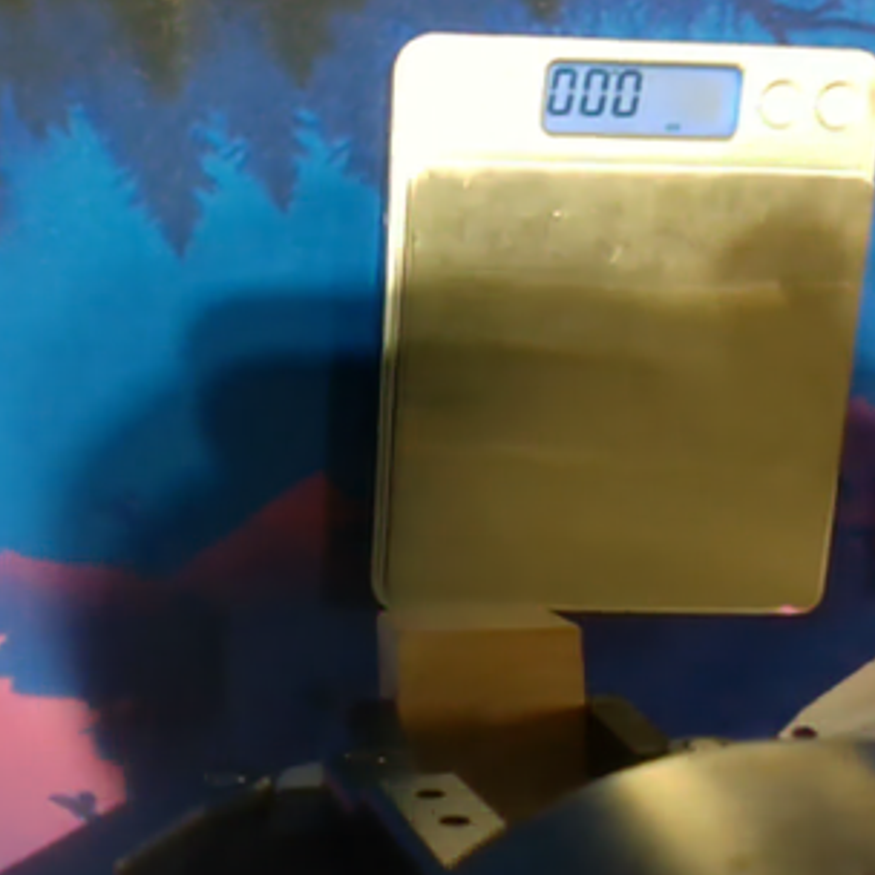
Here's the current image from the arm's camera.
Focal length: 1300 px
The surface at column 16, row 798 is 0.0 centimetres above the work surface.
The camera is 28.8 centimetres above the work surface.
